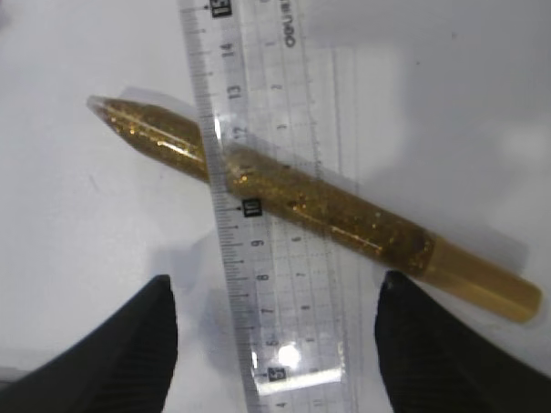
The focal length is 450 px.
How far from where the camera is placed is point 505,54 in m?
0.122

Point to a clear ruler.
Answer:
(281,237)

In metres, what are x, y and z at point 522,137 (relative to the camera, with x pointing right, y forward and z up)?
(0.069, 0.125, 0.019)

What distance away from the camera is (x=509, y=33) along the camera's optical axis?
0.398 ft

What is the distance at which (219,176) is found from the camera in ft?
0.388

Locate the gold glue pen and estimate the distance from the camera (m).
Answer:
(313,205), 0.118 m

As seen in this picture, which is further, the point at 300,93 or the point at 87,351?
the point at 300,93

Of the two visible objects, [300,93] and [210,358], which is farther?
[210,358]

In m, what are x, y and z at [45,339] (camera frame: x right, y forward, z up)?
(-0.069, 0.138, -0.040)

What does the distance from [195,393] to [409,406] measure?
2.66 inches

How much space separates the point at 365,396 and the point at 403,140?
0.077 metres

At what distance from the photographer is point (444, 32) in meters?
0.122

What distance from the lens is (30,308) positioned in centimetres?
13.7

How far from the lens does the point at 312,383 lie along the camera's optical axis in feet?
0.436

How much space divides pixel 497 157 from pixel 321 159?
4.9 centimetres

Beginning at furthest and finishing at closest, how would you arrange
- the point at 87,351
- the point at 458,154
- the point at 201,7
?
the point at 458,154
the point at 201,7
the point at 87,351

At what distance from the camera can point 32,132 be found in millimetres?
129

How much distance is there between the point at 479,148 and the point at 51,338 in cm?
13.7

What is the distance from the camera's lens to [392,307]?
107 mm
